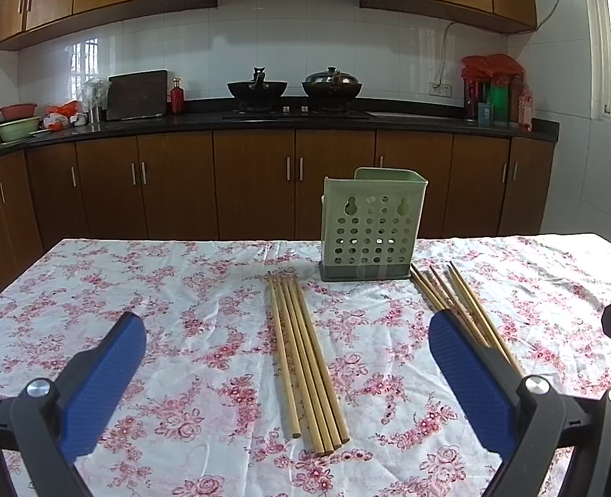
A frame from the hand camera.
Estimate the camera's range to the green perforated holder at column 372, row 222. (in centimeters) 44
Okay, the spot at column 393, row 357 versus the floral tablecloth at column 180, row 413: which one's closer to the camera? floral tablecloth at column 180, row 413
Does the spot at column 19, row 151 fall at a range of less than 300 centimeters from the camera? yes
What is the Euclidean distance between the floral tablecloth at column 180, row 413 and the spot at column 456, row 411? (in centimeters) 24
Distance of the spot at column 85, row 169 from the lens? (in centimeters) 146
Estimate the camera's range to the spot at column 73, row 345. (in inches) 12
